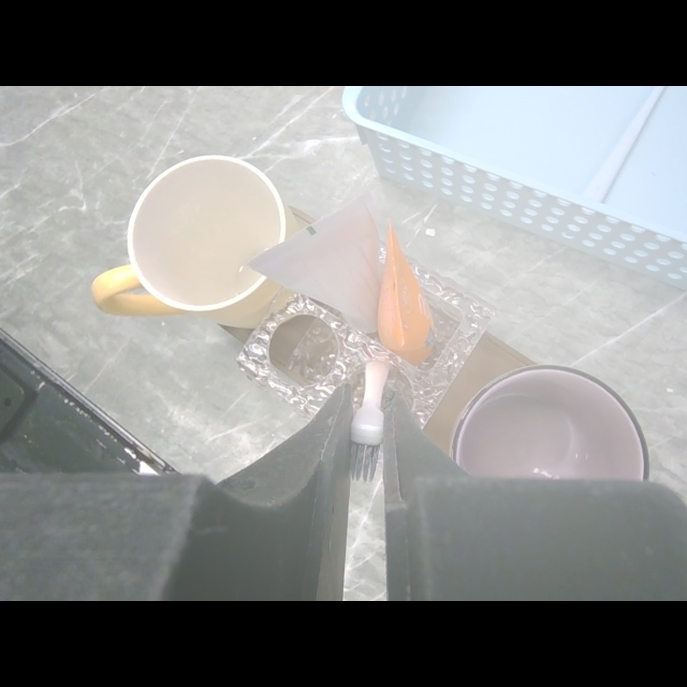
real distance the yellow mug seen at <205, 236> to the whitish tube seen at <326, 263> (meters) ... 0.134
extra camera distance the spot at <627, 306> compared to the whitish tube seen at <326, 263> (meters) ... 0.131
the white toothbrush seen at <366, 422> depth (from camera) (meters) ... 0.128
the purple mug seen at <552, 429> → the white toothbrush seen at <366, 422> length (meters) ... 0.196
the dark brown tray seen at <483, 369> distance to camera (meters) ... 0.299
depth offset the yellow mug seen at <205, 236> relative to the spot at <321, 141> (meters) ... -0.087
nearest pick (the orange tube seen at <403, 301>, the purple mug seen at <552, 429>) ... orange tube
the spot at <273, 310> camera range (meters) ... 0.247
